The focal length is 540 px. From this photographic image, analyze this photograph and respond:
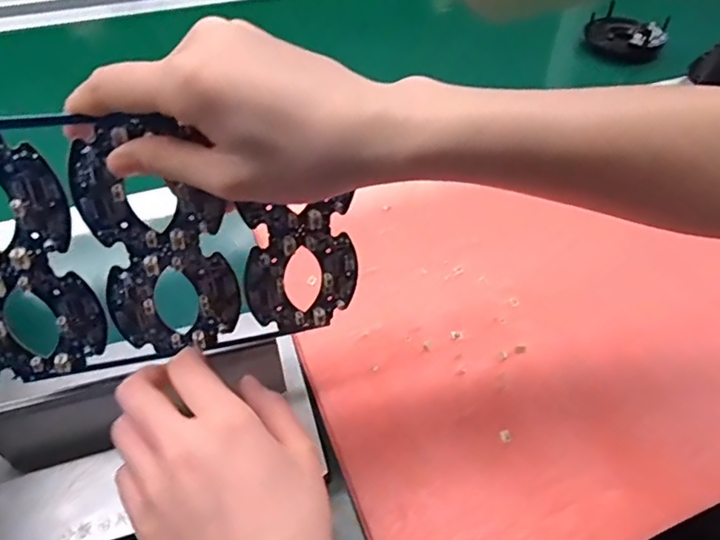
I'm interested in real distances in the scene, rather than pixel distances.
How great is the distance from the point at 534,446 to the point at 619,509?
6.1cm

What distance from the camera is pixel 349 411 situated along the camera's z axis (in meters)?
0.366

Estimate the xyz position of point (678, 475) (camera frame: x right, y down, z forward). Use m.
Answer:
(0.206, 0.134, 0.338)

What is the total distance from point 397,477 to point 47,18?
0.900m

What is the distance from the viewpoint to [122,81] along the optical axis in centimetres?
21.7

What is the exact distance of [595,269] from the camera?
0.450 meters

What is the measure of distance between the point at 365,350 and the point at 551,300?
0.157 meters

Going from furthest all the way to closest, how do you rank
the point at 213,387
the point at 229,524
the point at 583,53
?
the point at 583,53 → the point at 213,387 → the point at 229,524

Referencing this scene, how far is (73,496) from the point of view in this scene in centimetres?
33.3

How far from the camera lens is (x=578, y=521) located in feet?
1.046

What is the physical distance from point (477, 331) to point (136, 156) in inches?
10.56

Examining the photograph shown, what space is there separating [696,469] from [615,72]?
23.88 inches

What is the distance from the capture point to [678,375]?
1.292 feet

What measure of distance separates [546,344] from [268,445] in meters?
0.236

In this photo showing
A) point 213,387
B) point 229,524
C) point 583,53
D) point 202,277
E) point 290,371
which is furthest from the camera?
point 583,53

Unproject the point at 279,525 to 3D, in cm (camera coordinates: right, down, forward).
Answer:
(-3.5, 11.2, 23.2)

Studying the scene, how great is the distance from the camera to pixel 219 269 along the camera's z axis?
0.970 ft

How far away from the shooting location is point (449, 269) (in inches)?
17.74

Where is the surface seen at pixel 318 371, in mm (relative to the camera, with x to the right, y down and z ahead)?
(-29, 74, 386)

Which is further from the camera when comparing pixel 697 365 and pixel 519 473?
pixel 697 365

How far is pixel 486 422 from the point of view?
357 mm

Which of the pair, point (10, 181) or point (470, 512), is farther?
point (470, 512)

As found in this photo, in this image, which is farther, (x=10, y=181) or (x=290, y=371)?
(x=290, y=371)
